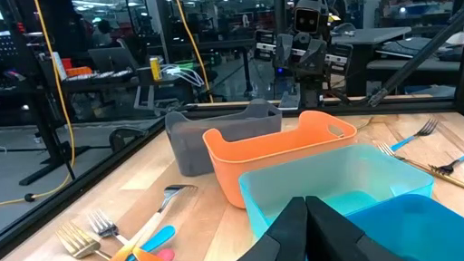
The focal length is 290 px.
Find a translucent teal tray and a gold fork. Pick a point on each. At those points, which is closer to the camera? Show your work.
Translucent teal tray: pixel (352, 176), depth ≈ 40.8 cm
Gold fork: pixel (80, 244), depth ≈ 34.1 cm
Compare the depths: 34.1 < 40.8
Closer: gold fork
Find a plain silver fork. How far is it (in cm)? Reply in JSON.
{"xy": [104, 227], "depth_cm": 36.8}
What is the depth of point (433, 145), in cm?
53.5
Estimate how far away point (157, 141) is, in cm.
65.2
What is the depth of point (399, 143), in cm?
54.8
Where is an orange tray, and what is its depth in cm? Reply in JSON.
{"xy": [323, 132], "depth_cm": 47.1}
